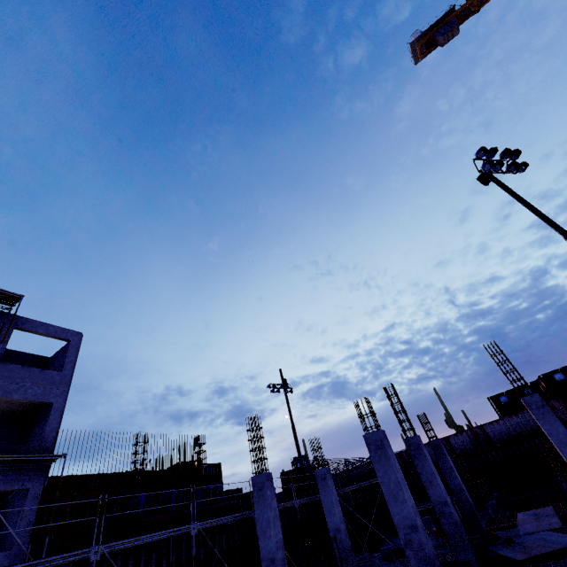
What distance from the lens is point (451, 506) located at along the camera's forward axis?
11.3 m

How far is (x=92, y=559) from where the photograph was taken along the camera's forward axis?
906 centimetres

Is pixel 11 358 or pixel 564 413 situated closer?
pixel 11 358

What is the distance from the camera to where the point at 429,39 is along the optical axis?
4175 centimetres

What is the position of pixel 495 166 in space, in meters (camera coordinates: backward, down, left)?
(-14.34, -5.94, -10.74)

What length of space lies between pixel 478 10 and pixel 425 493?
6296 cm

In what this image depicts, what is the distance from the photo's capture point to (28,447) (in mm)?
14164

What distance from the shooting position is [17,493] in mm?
14789

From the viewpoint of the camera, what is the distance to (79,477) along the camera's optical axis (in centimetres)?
1512

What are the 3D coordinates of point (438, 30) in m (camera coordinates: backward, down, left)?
(-40.53, -36.16, -22.23)

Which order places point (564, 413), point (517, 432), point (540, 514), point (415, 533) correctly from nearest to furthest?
point (415, 533), point (540, 514), point (564, 413), point (517, 432)

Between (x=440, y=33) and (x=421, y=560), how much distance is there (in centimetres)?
5682

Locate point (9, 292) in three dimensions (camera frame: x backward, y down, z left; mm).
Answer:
(-15656, 514, 15143)

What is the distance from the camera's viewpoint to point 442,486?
11.8 m

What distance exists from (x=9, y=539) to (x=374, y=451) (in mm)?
17733

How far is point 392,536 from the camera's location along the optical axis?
93.1 ft

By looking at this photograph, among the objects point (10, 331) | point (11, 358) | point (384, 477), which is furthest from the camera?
point (11, 358)

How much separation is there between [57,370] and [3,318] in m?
4.66

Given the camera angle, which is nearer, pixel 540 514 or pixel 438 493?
pixel 438 493

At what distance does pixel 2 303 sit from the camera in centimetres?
1614

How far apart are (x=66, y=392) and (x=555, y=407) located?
43.5 metres

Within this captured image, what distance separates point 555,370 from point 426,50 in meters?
46.9
